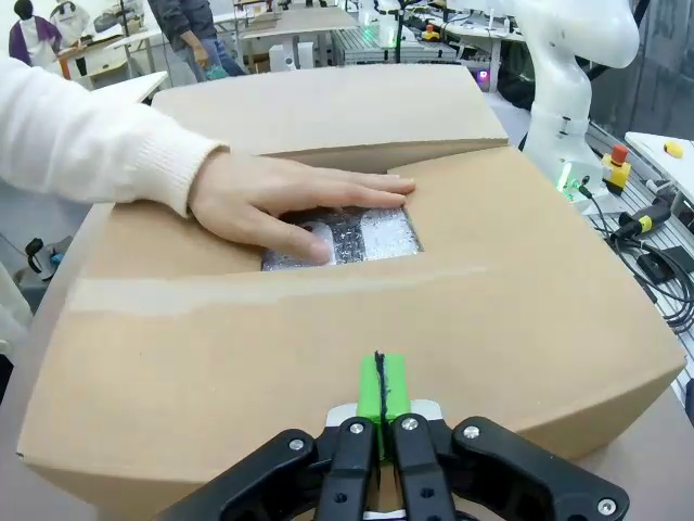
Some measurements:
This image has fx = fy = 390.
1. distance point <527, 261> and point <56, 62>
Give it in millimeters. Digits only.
4421
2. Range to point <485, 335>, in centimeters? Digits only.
16.8
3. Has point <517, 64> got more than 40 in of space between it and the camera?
Yes.
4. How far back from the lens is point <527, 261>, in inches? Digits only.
8.1
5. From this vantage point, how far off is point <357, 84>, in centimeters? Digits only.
34.7
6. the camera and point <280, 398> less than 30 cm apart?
Yes.
